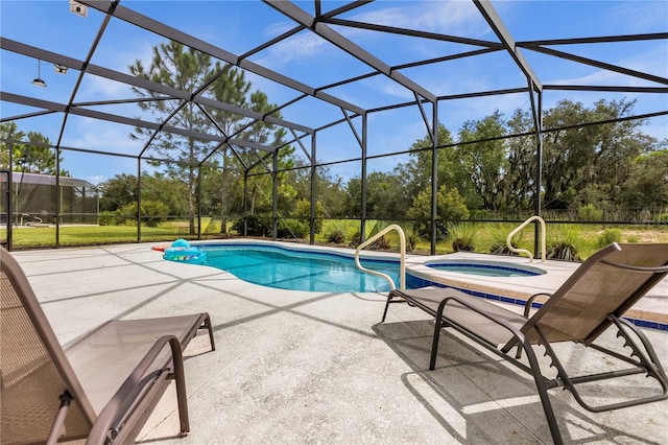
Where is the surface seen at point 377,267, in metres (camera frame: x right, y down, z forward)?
(1.12, 1.17, 7.85)

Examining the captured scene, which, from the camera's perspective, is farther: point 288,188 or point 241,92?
point 288,188

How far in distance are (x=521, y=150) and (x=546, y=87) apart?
10.3m

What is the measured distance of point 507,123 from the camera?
1650 cm

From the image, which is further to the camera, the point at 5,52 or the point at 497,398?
the point at 5,52

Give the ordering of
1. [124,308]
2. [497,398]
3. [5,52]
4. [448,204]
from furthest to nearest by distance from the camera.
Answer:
1. [448,204]
2. [5,52]
3. [124,308]
4. [497,398]

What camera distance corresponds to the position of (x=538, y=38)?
181 inches

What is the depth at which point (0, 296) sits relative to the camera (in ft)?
2.39

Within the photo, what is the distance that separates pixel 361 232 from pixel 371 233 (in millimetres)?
873

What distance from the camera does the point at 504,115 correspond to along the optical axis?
16.5 metres

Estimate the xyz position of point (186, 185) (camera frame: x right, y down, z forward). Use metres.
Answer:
(-7.25, -1.82, 14.91)

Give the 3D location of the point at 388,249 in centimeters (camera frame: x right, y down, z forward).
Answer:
(169, 82, 936)

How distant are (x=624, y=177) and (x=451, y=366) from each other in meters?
16.0

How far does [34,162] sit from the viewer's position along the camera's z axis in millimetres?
24203

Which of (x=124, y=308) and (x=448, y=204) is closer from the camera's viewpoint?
(x=124, y=308)

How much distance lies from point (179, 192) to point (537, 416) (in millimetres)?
16098

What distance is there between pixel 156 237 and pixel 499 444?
12756 millimetres

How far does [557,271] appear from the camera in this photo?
16.1 ft

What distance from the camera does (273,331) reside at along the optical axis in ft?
8.88

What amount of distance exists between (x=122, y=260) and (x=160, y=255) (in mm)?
949

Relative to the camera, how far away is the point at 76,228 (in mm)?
12242

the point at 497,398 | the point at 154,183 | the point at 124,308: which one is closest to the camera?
the point at 497,398

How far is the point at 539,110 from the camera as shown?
6.41 m
